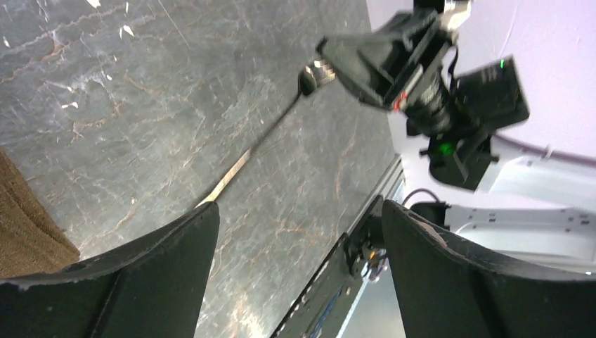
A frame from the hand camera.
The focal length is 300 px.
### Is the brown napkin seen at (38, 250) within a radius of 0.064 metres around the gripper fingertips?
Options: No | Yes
No

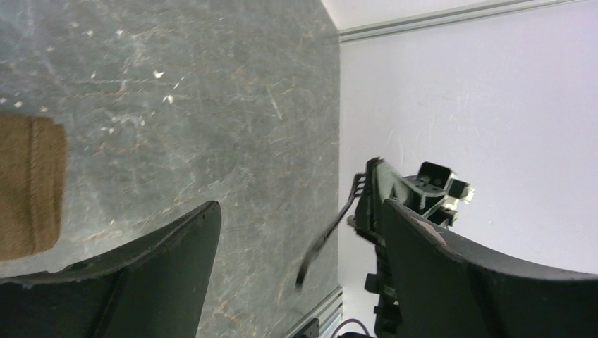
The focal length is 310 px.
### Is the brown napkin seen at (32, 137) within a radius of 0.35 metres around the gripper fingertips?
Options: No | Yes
Yes

